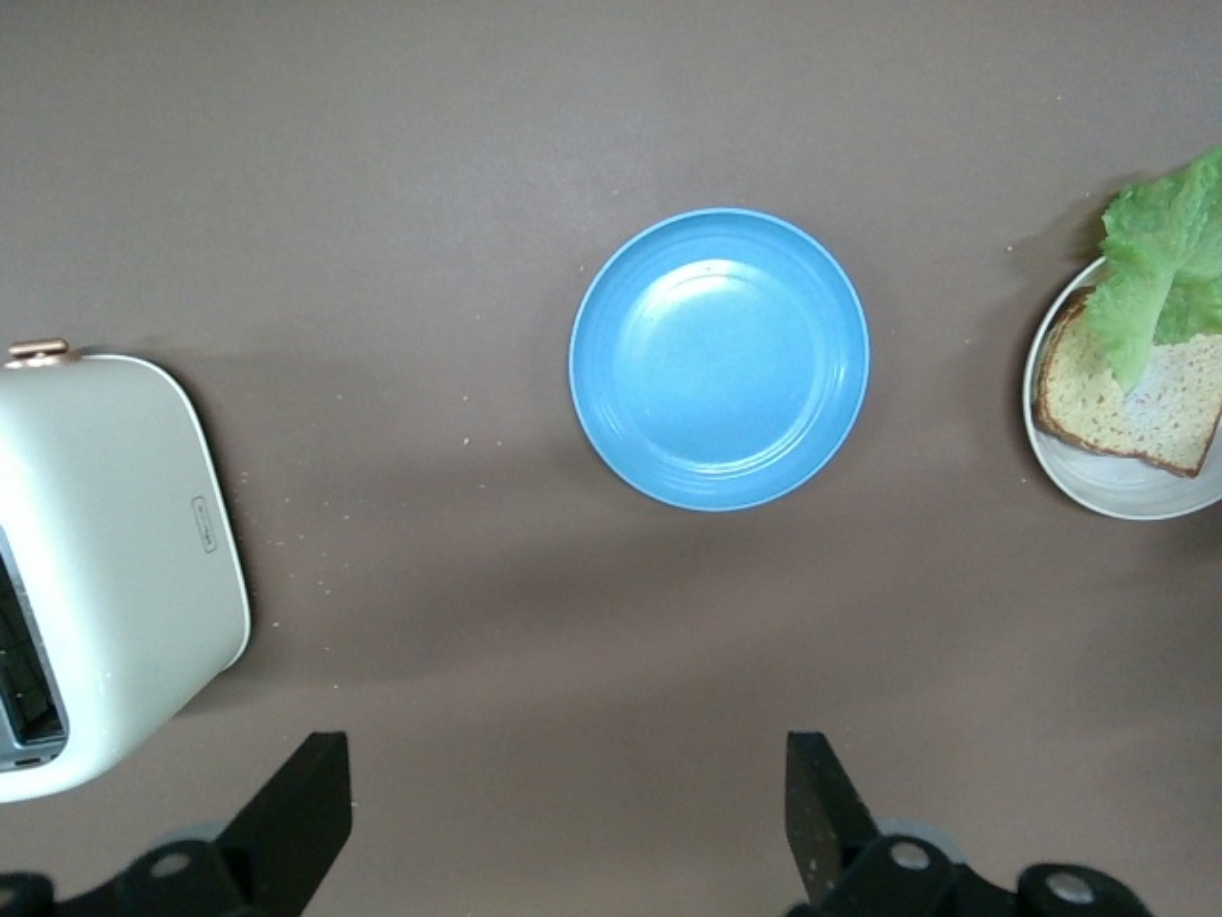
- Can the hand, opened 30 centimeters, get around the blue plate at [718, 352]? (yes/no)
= yes
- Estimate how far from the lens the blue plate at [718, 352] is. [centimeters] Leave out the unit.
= 50.2
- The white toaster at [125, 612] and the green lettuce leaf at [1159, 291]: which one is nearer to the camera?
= white toaster
